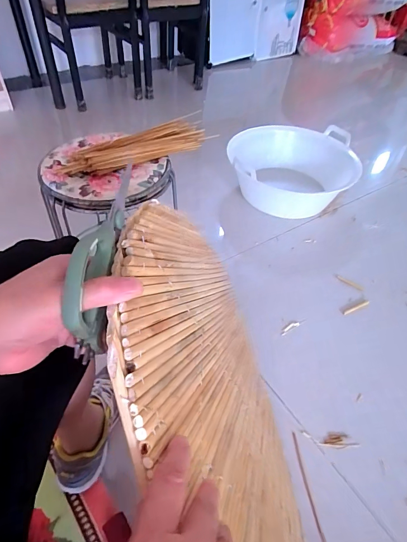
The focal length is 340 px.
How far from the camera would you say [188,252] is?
18.08 inches

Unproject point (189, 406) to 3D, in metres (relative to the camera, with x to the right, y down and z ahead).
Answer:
(-0.012, 0.116, 0.288)

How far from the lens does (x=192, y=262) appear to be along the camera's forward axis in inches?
18.02

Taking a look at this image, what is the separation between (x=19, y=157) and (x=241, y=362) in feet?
6.324

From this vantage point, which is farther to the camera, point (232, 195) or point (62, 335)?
point (232, 195)

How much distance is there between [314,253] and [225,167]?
0.987 meters

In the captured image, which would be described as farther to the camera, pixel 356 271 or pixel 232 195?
pixel 232 195

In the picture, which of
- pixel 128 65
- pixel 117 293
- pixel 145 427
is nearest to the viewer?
pixel 145 427

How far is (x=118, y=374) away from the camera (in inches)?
8.74

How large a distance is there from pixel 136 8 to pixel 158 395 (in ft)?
6.738

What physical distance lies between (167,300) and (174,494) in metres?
0.172

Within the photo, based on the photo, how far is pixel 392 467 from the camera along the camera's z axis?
659mm

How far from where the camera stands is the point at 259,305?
0.920m

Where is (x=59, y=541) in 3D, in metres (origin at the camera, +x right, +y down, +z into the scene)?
(-0.240, 0.450, 0.561)

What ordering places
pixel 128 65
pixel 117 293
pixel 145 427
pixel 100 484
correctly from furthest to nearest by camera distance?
pixel 128 65, pixel 100 484, pixel 117 293, pixel 145 427

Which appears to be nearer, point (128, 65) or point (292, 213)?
point (292, 213)

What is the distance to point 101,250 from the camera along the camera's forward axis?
27.6cm

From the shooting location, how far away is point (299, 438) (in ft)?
2.271

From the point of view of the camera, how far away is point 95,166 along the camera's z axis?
70.4cm

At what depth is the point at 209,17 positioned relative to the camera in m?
2.100

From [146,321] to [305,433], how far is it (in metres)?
0.584

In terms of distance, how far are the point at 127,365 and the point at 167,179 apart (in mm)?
600

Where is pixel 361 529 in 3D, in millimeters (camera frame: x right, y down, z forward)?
(279, 458, 595)
